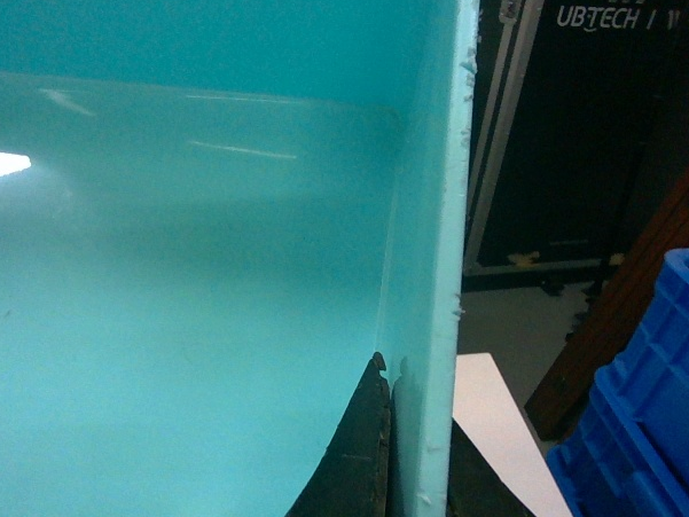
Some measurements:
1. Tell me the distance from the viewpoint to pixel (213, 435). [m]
It's roughly 0.148 m from the lens.
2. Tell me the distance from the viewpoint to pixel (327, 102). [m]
It's roughly 0.182 m from the lens.
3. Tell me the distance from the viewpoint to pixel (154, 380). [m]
It's roughly 0.155 m from the lens.
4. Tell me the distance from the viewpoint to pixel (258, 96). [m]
It's roughly 0.184 m from the lens.
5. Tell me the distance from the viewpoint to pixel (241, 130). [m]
It's roughly 0.181 m from the lens.
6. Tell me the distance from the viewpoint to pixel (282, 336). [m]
It's roughly 0.158 m from the lens.
